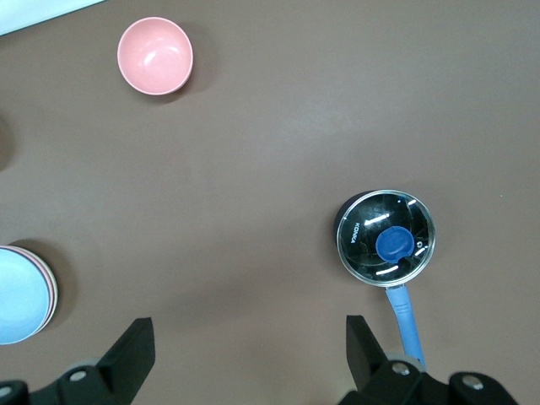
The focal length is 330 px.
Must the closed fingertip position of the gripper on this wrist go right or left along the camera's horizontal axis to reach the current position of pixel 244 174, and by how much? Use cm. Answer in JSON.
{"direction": "left", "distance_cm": 4.4}

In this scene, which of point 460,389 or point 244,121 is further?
point 244,121

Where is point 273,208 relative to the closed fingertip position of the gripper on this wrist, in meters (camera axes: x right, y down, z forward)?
(0.014, -0.050, 0.488)

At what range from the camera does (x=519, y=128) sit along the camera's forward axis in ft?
2.027

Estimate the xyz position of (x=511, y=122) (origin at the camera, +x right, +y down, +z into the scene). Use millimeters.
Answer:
(458, -155, 618)

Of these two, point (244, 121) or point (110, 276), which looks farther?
point (110, 276)

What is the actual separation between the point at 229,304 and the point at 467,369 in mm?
512

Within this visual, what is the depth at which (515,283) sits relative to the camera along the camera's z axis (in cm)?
64.7

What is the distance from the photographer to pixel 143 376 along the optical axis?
0.443 feet

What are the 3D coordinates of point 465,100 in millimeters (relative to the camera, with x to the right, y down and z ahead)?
(368, -197, 617)

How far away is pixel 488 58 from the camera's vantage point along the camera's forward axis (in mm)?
608

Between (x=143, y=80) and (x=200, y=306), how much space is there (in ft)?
1.522

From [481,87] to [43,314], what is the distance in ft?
3.168

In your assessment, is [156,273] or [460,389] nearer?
[460,389]

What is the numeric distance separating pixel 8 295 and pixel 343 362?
701 millimetres

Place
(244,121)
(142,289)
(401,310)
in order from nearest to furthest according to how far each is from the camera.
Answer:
(401,310) < (244,121) < (142,289)

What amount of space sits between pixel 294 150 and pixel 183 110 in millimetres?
231

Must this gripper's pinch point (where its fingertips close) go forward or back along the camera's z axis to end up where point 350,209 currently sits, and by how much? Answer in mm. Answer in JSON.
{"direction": "forward", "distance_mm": 401}

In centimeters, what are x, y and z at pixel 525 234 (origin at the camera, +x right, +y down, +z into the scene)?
(49.9, 6.0, 63.7)

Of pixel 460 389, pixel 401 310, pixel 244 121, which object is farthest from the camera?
pixel 244 121

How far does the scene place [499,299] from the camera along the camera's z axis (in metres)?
0.652

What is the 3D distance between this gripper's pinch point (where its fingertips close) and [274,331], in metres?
0.553

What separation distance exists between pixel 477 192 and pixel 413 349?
0.324 metres

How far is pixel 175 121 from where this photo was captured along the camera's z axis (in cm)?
64.3

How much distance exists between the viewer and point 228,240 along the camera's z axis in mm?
661

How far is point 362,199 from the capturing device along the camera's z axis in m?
0.563

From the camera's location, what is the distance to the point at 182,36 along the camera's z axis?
0.598 meters
